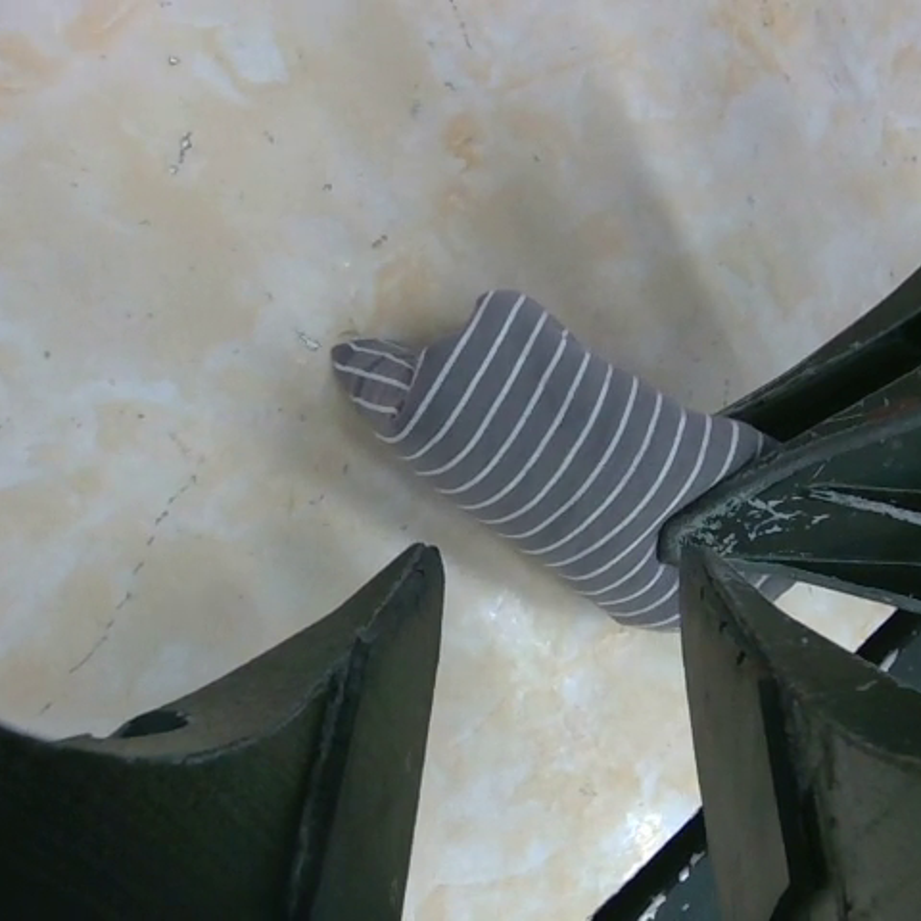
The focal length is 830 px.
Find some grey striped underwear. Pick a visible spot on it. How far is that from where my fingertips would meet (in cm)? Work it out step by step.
Where the fingertips would meet: pixel (558, 568), depth ≈ 14.9 cm
Grey striped underwear: pixel (553, 446), depth ≈ 17.7 cm
Forward = object depth - fingertip depth = 17.7 - 14.9 = 2.8 cm
Right of the fingertips ≈ -0.1 cm
Down from the fingertips ≈ -2.2 cm
Distance = √(forward² + right² + down²) = √(2.8² + (-0.1)² + (-2.2)²) = 3.6 cm
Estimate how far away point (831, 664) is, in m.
0.092
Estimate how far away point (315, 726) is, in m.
0.076
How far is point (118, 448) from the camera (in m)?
0.183
